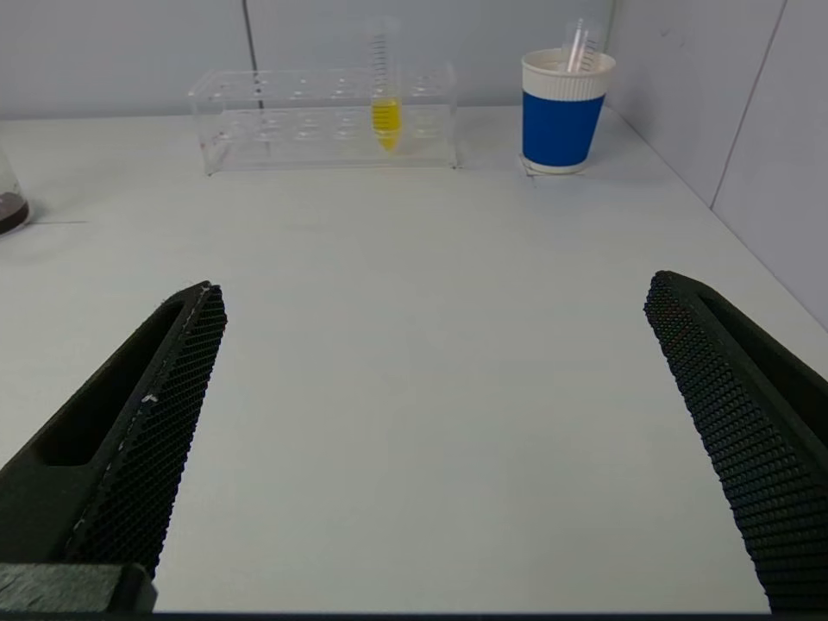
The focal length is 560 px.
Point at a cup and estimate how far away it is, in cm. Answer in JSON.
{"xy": [562, 96], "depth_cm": 45.3}
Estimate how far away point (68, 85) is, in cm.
65.9
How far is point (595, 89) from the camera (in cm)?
44.9
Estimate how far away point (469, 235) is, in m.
0.420
